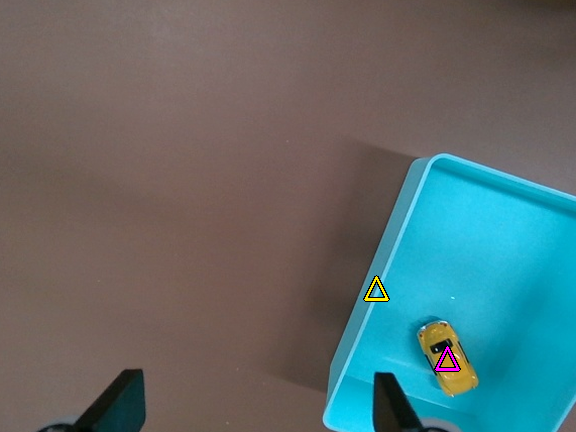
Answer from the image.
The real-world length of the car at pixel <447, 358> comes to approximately 102 millimeters.
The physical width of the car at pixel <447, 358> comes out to 43 millimeters.
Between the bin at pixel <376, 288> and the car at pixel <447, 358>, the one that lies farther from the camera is the car.
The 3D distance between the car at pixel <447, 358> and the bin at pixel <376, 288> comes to 166 millimeters.
